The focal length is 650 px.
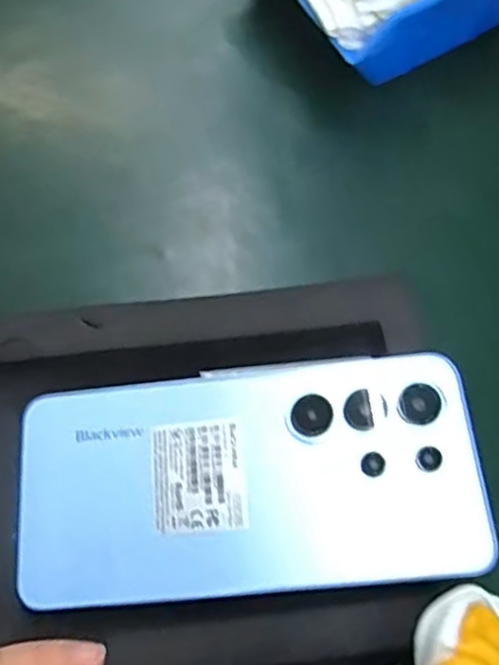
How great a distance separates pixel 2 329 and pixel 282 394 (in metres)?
0.115

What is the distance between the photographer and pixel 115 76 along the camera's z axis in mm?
343

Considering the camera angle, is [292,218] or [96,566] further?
[292,218]

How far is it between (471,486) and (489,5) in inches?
9.70

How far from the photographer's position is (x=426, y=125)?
336 millimetres

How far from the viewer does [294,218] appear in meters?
0.318

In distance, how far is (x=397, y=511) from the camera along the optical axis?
0.788 feet

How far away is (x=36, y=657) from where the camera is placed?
21.4 centimetres

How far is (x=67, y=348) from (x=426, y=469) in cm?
14.4

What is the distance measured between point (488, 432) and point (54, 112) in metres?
0.268

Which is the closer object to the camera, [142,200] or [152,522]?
[152,522]

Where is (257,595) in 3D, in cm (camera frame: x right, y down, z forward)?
(0.2, 9.1, 23.6)

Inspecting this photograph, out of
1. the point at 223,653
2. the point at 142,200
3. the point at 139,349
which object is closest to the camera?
the point at 223,653

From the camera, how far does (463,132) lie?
33.7 cm

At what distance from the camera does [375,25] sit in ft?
0.960

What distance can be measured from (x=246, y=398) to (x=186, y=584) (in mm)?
68

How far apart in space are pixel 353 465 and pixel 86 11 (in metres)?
0.287

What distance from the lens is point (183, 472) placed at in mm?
248

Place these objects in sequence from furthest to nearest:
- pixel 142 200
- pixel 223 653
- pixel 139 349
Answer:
1. pixel 142 200
2. pixel 139 349
3. pixel 223 653

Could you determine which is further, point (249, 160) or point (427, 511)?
point (249, 160)

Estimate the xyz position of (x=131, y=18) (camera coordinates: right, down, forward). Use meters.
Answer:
(-0.068, -0.181, 0.353)

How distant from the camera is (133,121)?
333 mm

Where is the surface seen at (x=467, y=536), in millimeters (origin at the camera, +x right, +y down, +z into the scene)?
(75, 70, 236)
